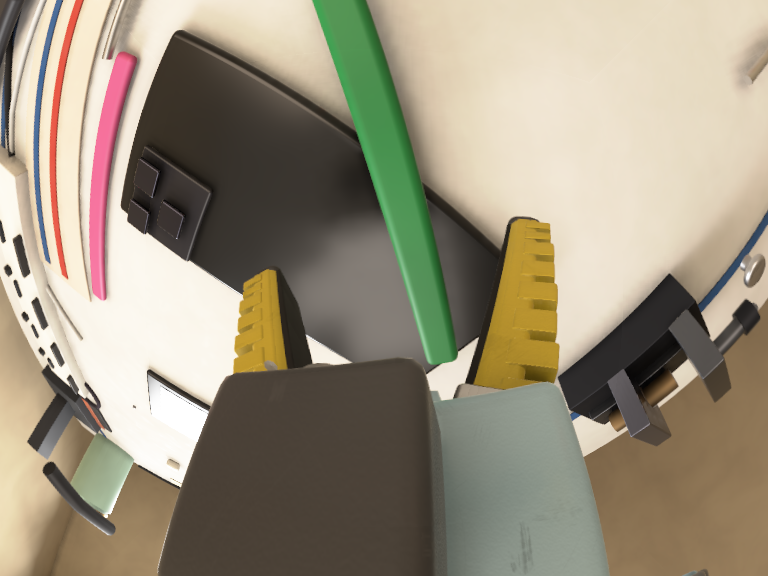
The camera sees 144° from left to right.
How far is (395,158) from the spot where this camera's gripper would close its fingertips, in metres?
0.086

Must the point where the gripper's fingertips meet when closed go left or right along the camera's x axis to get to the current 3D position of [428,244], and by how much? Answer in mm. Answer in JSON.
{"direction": "right", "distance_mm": 28}

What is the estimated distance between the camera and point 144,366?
1.412 feet

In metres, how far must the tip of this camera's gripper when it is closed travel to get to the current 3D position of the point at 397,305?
0.139

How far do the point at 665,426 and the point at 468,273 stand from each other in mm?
322

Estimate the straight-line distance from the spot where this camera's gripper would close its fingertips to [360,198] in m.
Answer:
0.101

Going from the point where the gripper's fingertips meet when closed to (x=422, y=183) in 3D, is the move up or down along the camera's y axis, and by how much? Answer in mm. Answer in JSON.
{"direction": "up", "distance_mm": 67}

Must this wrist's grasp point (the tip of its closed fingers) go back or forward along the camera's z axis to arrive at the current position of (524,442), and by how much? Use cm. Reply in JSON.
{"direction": "back", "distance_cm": 10.1}

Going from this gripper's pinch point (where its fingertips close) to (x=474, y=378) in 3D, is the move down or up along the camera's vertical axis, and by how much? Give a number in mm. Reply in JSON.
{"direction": "down", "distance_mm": 32}

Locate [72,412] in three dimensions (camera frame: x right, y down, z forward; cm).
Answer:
(-120.6, 48.2, 66.0)

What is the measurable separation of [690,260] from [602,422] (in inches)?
9.22

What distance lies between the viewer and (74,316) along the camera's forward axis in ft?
1.263

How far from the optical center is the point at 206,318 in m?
0.334

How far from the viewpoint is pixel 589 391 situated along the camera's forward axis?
0.949 feet

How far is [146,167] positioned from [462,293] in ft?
1.008

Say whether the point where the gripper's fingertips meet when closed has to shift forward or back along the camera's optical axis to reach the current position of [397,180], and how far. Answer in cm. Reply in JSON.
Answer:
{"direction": "forward", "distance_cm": 5.3}

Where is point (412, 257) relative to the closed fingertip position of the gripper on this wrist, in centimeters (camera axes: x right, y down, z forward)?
(1.7, -1.3, 8.6)

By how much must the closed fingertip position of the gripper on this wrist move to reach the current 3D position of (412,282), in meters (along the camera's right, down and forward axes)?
(0.018, 0.006, 0.099)

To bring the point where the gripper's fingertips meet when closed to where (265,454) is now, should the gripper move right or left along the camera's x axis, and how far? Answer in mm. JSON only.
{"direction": "left", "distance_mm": 18}

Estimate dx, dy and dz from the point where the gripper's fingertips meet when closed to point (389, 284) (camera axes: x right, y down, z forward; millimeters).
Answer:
(0, 7, 124)
